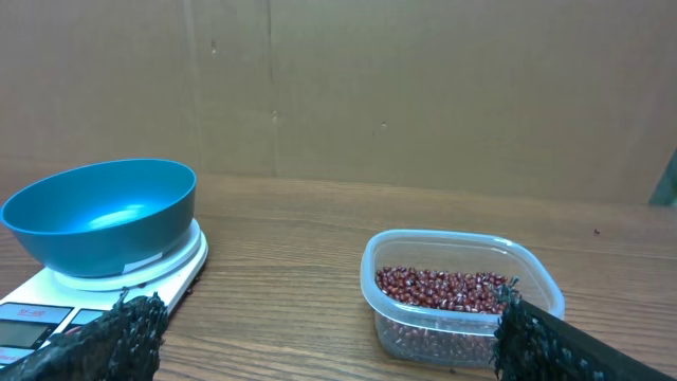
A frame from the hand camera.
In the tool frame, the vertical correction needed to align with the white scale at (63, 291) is 6.0 inches down.
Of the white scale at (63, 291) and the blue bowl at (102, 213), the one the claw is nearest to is the white scale.
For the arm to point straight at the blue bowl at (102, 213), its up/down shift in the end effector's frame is 4.8 inches down.
